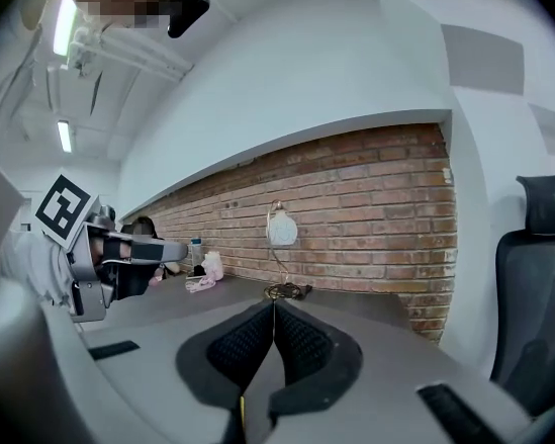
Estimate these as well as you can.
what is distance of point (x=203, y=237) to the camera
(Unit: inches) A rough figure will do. 42
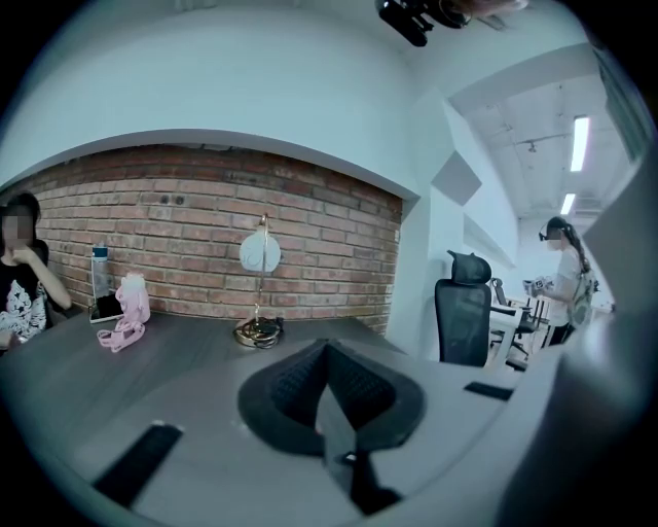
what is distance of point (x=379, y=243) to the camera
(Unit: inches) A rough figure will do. 31
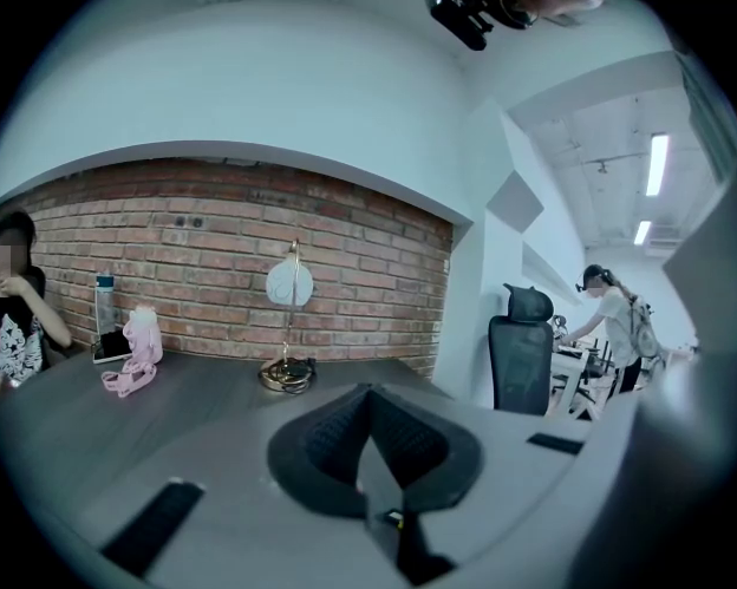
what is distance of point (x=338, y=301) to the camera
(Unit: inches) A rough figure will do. 25
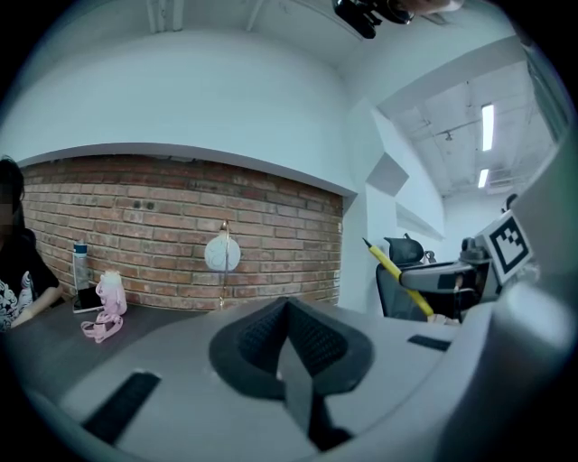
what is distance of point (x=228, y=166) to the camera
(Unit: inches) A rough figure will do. 23
